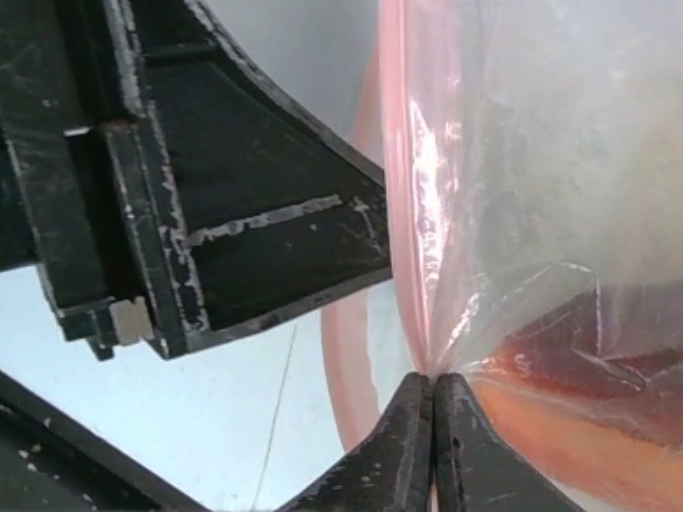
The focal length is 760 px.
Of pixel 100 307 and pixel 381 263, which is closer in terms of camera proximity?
pixel 100 307

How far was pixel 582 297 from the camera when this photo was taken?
0.825 feet

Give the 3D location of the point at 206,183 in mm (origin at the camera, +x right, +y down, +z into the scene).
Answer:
(-29, -16, 172)

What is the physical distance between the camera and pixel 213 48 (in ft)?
0.549

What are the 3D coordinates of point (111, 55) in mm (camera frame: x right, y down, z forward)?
(-44, -39, 156)

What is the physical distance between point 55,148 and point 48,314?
6.50 inches

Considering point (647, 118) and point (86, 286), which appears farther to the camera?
point (647, 118)

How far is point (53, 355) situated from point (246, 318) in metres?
0.157

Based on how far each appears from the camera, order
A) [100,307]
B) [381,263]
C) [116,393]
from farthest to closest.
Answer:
[116,393] → [381,263] → [100,307]

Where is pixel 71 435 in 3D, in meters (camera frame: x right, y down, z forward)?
(-0.099, 0.067, 0.290)

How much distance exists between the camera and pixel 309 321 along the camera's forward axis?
281 millimetres

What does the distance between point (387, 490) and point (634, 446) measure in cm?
16.6

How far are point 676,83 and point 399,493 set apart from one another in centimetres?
23.7

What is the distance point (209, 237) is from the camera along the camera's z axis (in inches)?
6.72

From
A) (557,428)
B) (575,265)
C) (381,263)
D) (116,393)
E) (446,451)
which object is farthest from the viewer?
(116,393)

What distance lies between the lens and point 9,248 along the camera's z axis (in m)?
0.168

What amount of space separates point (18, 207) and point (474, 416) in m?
0.104

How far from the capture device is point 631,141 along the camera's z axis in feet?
0.884

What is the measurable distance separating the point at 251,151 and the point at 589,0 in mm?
174

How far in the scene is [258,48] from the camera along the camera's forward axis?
0.310 metres

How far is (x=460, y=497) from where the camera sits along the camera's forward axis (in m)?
0.085

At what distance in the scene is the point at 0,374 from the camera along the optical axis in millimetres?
301

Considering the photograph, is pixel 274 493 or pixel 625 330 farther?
pixel 274 493
